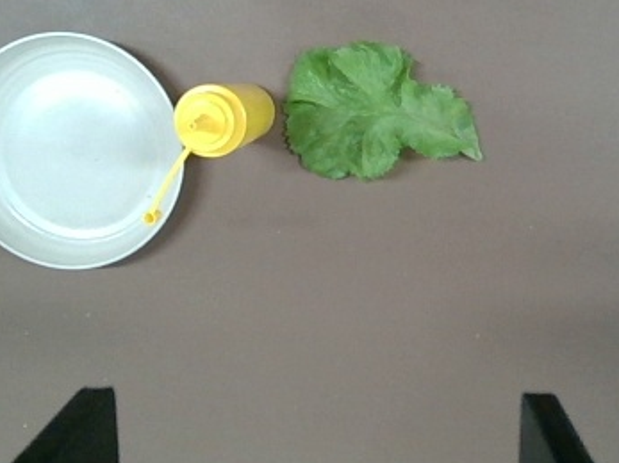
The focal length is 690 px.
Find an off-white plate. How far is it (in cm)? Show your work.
Location: (63, 136)
Opposite edges: (65, 32), (65, 268)
Size in the image = 268 - 32 = 236 px
Real size ≈ 19.7 cm
Distance = focal length · real size / size in the image = 690 · 19.7 / 236 = 57.6 cm
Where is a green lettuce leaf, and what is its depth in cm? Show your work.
Location: (359, 109)
Opposite edges: (286, 124), (454, 94)
Size in the image = √((454 - 286)² + (124 - 94)²) = 171 px
Real size ≈ 14.0 cm
Distance = focal length · real size / size in the image = 690 · 14.0 / 171 = 56.5 cm
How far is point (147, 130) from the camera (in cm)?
57.9
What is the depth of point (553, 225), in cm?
58.3
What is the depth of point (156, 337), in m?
0.61
